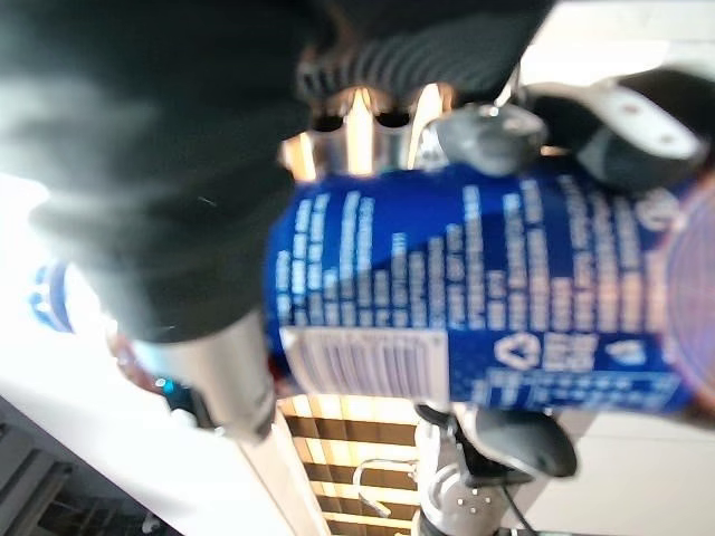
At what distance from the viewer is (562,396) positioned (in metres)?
0.084

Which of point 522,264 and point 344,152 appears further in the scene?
point 344,152

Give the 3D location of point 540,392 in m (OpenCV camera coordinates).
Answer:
(0.048, 0.026, 0.084)

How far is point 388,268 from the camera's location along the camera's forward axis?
0.276 ft

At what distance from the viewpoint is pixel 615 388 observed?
0.080 meters

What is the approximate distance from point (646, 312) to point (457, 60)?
0.065 metres

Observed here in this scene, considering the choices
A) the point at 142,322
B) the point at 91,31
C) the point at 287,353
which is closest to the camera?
the point at 91,31

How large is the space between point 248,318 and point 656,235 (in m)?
0.085

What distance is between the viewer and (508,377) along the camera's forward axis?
3.30 inches

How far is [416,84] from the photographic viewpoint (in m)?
0.080

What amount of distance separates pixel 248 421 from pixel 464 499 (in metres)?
0.215

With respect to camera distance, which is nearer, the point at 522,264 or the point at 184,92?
the point at 184,92

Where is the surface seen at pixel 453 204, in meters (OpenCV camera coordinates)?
(0.027, -0.019, 0.084)

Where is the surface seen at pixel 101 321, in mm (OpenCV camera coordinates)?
(-71, 11, 105)

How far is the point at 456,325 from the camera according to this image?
0.081m

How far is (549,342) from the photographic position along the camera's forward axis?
0.257 ft

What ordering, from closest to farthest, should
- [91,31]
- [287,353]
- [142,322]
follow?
[91,31]
[142,322]
[287,353]

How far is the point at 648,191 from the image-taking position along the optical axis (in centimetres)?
7.2

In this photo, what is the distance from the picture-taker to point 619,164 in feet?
0.231

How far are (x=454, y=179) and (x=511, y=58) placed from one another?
26mm

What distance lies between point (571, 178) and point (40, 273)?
153 millimetres

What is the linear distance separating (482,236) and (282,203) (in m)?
0.046
